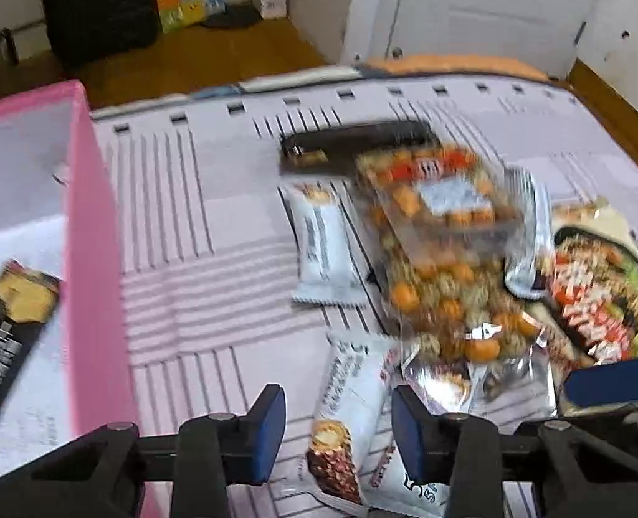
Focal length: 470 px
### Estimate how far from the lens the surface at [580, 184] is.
40.7 cm.

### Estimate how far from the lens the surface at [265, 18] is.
159.2 cm.

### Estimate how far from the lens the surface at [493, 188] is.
29.6 cm.

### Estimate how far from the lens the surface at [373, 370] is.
24.3 cm.

